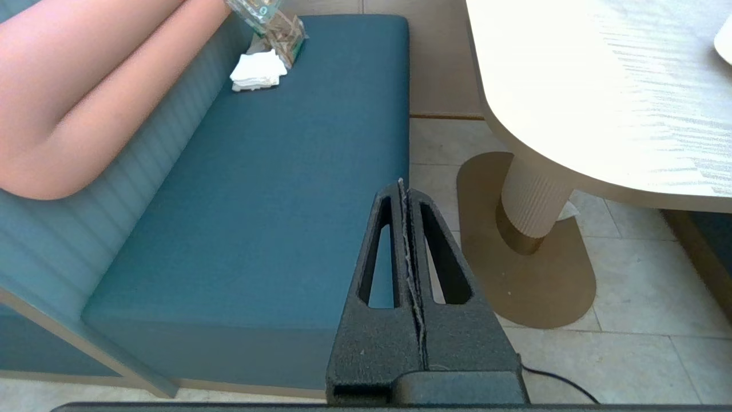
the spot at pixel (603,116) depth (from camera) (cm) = 40.4
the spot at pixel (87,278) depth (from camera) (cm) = 57.2
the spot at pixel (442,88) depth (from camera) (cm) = 155.9
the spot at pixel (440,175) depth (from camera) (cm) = 140.8
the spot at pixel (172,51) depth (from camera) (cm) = 70.3
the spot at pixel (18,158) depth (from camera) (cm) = 43.9
